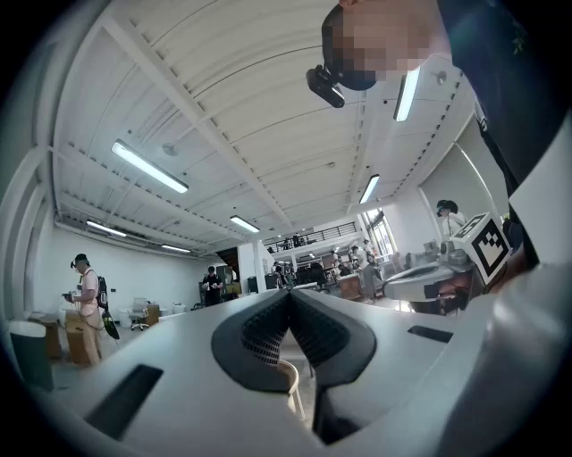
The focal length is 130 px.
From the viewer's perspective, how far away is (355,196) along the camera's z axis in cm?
344.6

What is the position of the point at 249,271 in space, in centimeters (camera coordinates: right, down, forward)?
(-168.3, 202.3, 573.8)

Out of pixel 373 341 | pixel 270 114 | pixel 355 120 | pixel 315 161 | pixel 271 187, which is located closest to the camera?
pixel 373 341

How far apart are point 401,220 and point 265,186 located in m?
4.824

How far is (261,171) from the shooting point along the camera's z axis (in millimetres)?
2263

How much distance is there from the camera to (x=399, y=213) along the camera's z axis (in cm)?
410.8

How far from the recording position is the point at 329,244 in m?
6.335

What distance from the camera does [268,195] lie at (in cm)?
286.5

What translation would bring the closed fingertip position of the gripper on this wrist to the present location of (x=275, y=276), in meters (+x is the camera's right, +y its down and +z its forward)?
(-0.443, 1.782, 4.680)

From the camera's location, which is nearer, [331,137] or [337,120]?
[337,120]

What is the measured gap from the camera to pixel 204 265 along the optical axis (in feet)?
18.989

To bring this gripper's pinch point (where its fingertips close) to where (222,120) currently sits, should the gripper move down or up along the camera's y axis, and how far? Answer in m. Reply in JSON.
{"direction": "up", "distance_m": 1.335}

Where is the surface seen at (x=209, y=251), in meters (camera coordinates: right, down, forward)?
(-3.443, 1.093, 5.437)

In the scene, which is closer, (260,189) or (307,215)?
(260,189)

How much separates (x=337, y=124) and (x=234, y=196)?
2.354m

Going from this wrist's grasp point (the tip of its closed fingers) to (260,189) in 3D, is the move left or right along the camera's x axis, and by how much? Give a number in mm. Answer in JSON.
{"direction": "left", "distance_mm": 529}

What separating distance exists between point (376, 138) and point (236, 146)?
229.6 cm

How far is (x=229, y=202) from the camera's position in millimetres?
2915

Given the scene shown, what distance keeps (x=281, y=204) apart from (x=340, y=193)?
1627 millimetres

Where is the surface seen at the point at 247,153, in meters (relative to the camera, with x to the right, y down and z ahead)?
(-0.607, -1.097, 1.843)

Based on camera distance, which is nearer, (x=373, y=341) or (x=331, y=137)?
(x=373, y=341)

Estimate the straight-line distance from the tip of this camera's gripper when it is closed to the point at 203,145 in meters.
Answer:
2.146

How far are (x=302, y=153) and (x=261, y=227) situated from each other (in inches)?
124.16

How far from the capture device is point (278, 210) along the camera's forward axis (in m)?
3.447

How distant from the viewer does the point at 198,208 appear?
113.20 inches

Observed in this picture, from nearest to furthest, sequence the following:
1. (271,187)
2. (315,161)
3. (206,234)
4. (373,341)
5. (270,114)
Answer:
(373,341), (270,114), (315,161), (271,187), (206,234)

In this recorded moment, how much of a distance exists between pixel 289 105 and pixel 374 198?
4147mm
